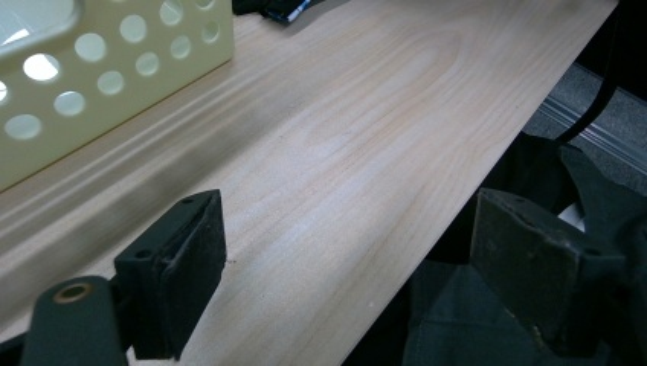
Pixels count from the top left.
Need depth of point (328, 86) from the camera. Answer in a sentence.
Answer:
I'd estimate 16.1 cm.
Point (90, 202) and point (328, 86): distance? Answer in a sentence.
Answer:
They're about 11.0 cm apart.
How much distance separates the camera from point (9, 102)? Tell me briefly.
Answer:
Maybe 9.5 cm.
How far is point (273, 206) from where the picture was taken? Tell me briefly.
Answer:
12.5 cm from the camera.
